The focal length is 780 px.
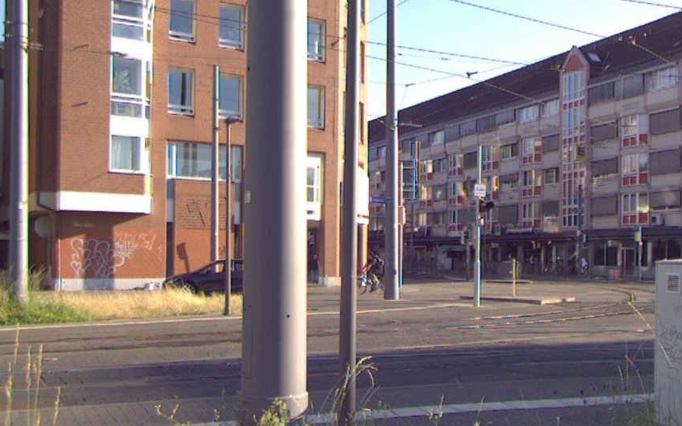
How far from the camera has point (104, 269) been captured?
34467mm

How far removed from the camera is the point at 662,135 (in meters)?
60.1

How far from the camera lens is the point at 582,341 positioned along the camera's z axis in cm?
1260

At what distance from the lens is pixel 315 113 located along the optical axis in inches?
1578

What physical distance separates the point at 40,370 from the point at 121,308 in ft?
31.5

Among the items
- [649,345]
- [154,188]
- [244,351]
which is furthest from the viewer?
[154,188]

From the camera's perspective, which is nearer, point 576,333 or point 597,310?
point 576,333

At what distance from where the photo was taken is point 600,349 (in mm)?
11452

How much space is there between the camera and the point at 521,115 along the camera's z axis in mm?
75930

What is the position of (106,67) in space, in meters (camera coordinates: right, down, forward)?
(-10.03, -5.96, 33.99)

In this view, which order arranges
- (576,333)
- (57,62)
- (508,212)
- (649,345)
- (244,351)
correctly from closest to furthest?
(244,351) → (649,345) → (576,333) → (57,62) → (508,212)

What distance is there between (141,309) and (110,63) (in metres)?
20.5

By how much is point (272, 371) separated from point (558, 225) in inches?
2522

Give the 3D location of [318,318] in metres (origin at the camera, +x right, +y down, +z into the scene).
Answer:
(-0.48, 2.13, 16.48)

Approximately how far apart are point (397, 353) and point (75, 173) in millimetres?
25429

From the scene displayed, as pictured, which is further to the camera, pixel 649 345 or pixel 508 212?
pixel 508 212

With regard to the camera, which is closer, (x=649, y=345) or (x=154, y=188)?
(x=649, y=345)

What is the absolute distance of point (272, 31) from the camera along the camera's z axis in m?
4.47

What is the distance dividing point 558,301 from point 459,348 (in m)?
12.0

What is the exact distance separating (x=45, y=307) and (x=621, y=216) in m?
54.5

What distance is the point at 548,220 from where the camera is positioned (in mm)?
72122

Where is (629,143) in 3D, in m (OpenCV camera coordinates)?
(23.05, -5.32, 62.51)

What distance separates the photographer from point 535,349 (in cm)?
1129
